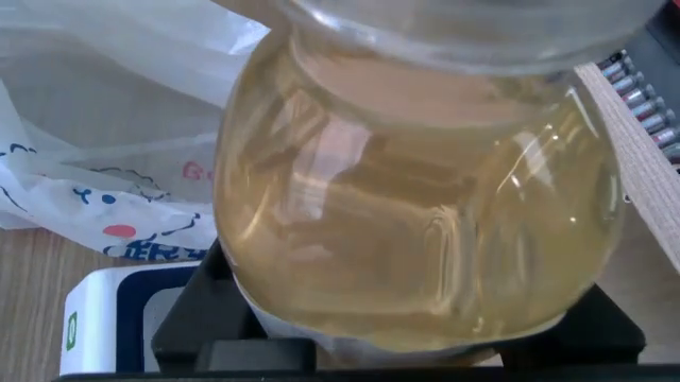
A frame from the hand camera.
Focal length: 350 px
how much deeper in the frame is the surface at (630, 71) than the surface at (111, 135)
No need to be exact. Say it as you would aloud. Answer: twenty centimetres
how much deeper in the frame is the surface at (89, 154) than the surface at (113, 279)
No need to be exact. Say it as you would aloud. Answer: seven centimetres
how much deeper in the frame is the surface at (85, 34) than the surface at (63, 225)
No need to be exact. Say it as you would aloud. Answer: nine centimetres
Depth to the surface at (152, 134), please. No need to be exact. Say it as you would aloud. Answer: thirty-one centimetres
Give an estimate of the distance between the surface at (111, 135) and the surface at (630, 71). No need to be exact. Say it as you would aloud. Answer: sixty-five centimetres
